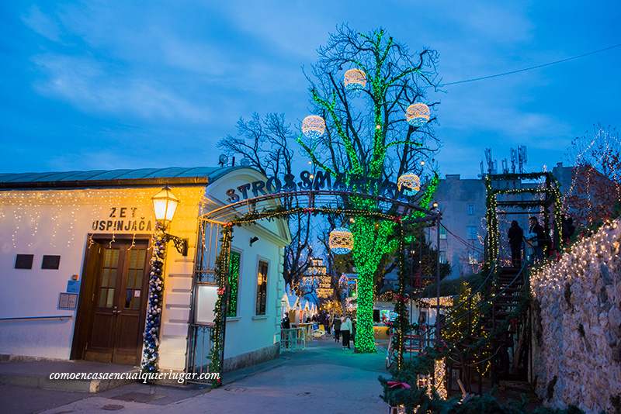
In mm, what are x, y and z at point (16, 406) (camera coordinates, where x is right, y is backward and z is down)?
(-4387, -6340, 2985)

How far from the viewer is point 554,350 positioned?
25.9ft

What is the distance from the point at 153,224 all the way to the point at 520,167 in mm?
34080

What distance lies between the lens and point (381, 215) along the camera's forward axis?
29.5 ft

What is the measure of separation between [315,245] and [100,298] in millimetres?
32920

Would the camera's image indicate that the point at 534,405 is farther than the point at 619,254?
Yes

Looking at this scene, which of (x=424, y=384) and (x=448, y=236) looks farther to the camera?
(x=448, y=236)

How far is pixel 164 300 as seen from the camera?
8.80m

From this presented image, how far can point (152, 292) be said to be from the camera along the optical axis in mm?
8570

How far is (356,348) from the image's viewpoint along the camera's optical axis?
16484 mm

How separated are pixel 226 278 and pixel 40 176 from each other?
6.08 meters

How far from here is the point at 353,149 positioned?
17.8 metres

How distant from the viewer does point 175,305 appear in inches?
343

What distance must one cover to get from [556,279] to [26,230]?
11.3m

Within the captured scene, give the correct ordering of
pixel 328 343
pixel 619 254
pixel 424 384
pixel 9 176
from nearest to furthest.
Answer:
pixel 619 254, pixel 424 384, pixel 9 176, pixel 328 343

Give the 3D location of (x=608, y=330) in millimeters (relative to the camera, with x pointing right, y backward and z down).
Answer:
(3218, -4590, 1339)

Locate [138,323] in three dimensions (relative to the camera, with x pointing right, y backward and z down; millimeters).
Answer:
(-3620, -8938, 2459)

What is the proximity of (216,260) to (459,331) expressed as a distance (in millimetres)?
6692

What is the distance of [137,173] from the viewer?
10633 millimetres

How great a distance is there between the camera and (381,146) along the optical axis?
1756cm

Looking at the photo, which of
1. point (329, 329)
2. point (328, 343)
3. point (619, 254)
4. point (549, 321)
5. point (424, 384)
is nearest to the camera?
point (619, 254)

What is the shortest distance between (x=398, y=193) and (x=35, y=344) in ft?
27.7
